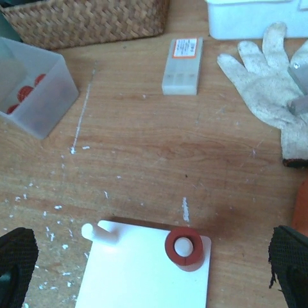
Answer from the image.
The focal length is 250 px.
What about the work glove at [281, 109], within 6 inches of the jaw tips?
no
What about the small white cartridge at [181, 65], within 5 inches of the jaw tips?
no
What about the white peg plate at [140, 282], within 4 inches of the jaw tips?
no
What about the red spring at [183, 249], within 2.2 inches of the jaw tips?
no
